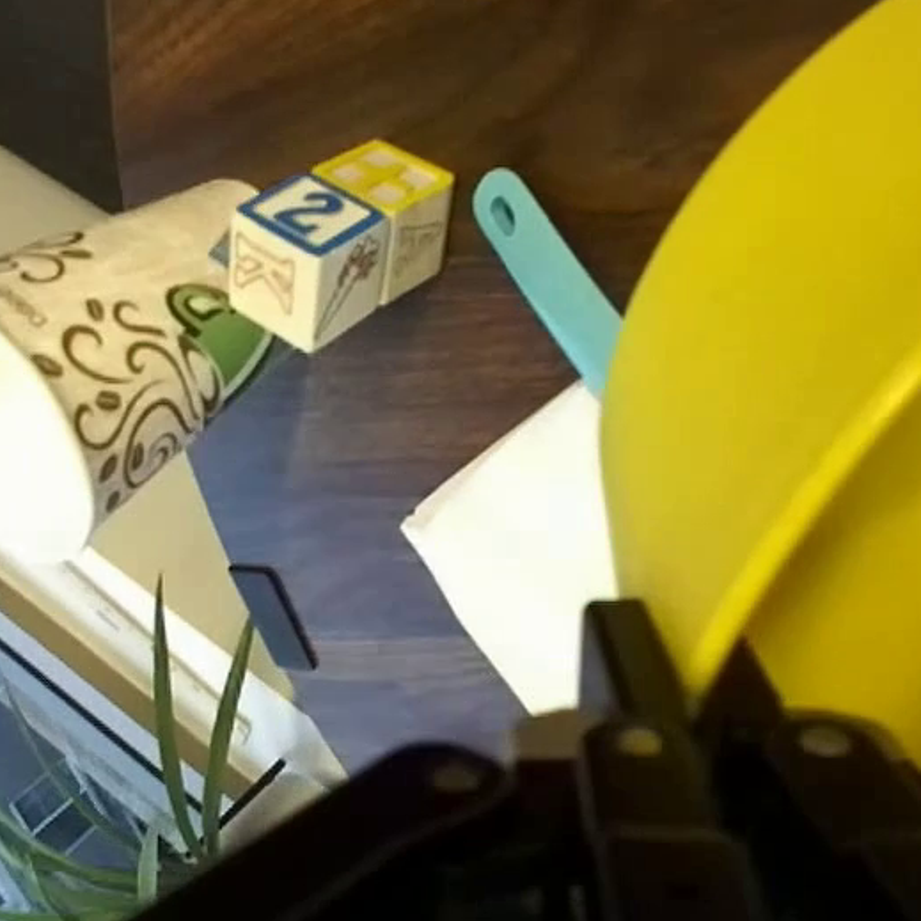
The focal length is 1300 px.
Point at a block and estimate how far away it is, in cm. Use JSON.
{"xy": [378, 174], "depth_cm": 35.3}
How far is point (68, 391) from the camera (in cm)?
33.6
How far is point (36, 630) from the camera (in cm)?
111.9
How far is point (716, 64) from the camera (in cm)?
29.5
